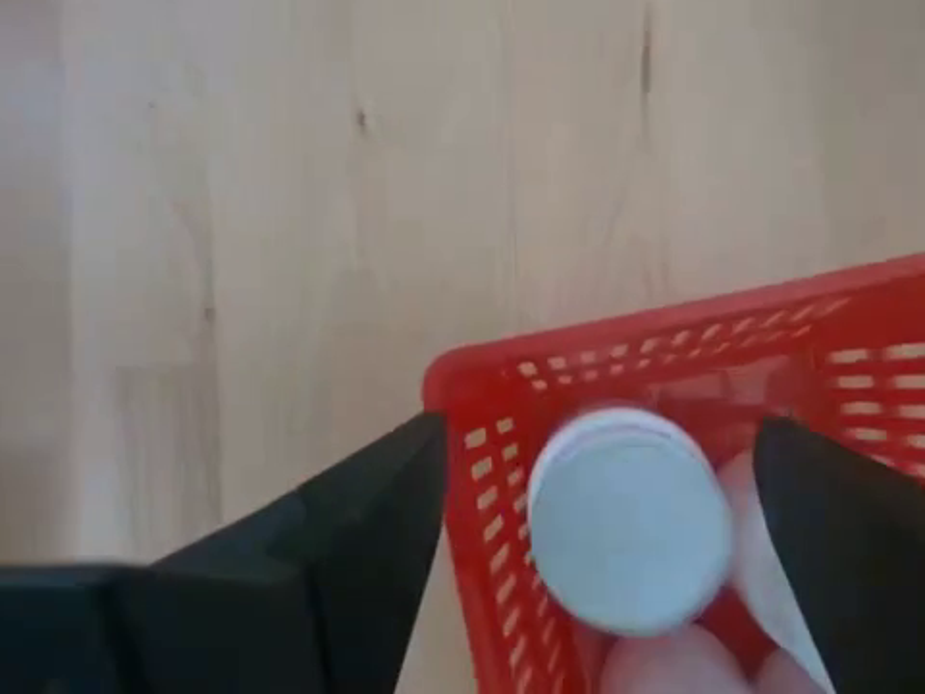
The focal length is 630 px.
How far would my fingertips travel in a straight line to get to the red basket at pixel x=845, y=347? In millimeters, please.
about 85 mm

